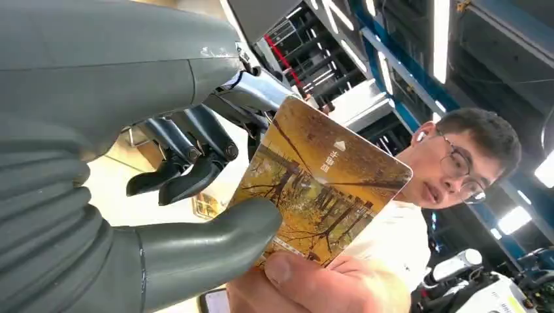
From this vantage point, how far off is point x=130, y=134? 0.465 m
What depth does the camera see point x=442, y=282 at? 1.572 m
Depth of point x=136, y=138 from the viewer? 0.472 m
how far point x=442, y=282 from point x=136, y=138 1.762 m
